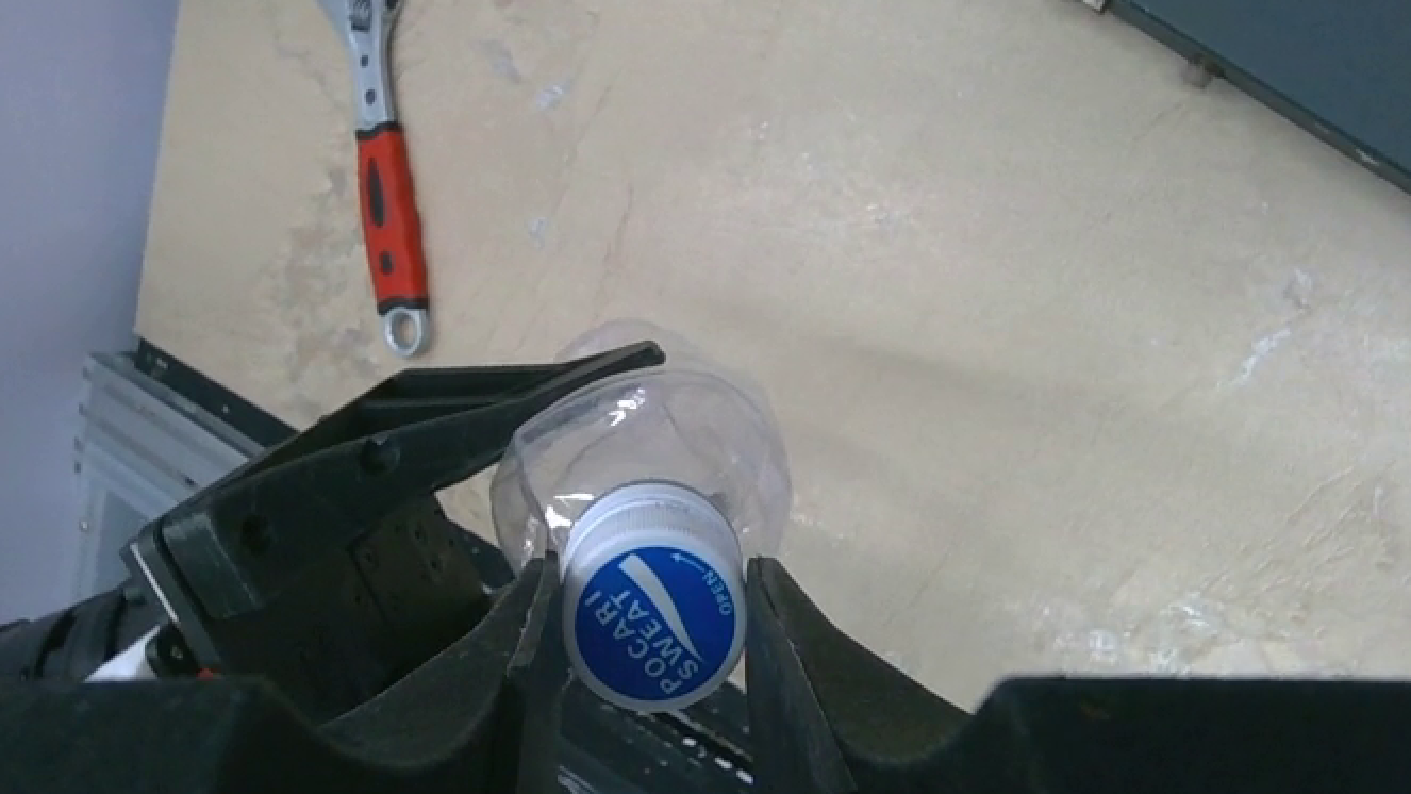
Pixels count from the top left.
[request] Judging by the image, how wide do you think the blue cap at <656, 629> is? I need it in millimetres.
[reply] Roughly 25 mm.
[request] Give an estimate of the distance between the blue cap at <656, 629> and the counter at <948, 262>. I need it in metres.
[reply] Roughly 0.302 m.
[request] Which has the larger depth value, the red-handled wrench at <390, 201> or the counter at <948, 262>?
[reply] The red-handled wrench.
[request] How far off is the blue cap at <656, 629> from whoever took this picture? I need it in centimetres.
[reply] Roughly 12.6 cm.
